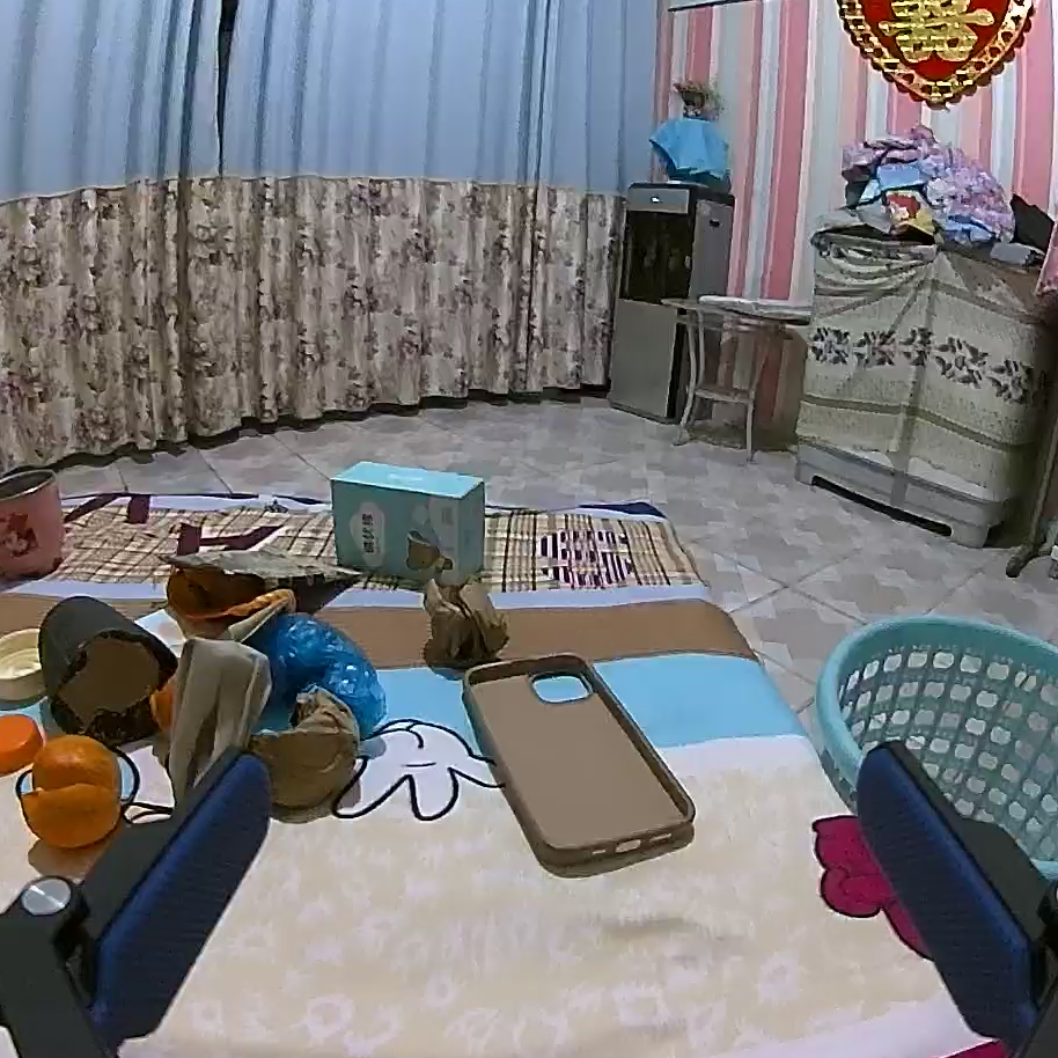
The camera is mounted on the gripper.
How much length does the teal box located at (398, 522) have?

Approximately 11.6 cm.

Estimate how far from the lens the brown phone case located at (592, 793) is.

Approximately 32.1 cm.

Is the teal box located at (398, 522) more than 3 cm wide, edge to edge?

Yes.

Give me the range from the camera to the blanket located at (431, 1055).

Approximately 19.0 cm.

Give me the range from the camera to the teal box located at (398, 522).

Approximately 50.9 cm.

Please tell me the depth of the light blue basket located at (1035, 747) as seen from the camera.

Approximately 42.7 cm.

